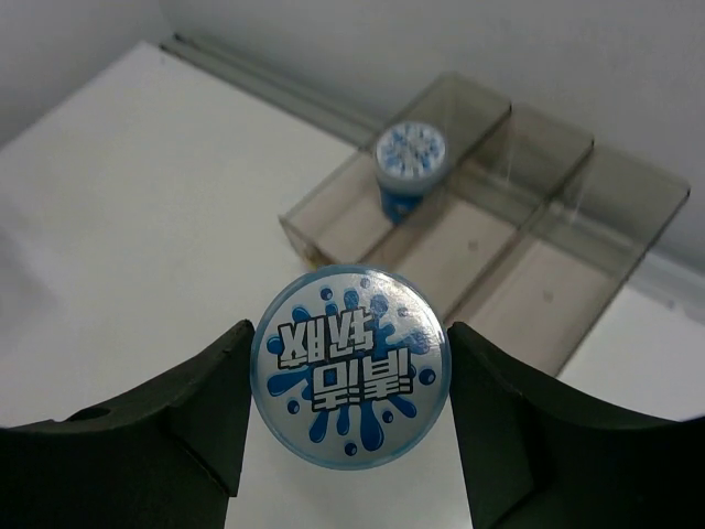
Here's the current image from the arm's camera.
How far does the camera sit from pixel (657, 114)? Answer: 31.9cm.
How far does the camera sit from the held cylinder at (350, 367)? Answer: 12.8cm.
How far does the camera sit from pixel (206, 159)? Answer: 49.9cm.
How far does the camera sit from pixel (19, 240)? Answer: 47.8cm.
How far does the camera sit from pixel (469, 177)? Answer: 40.4cm.
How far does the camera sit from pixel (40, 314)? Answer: 42.7cm.
